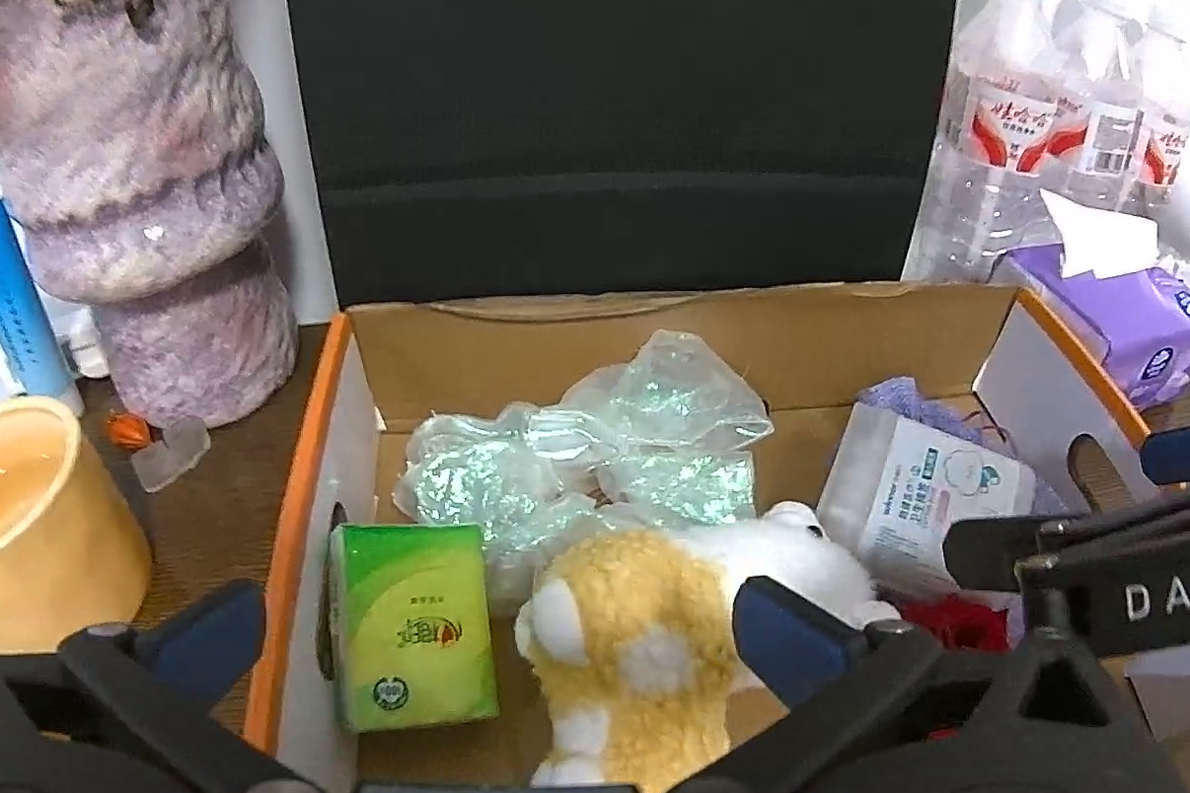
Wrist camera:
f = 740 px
A person faces the camera. To push the plush toy toward the green tissue pack, which way should they slide it, their right or left?
a. right
b. left
a.

If this photo were flipped top-to-bottom, would the green tissue pack be to the left or right of the yellow mug?
a. right
b. left
a.

Is there more horizontal room between the yellow mug and the left edge of the photo than between it and the right edge?
a. no
b. yes
a.

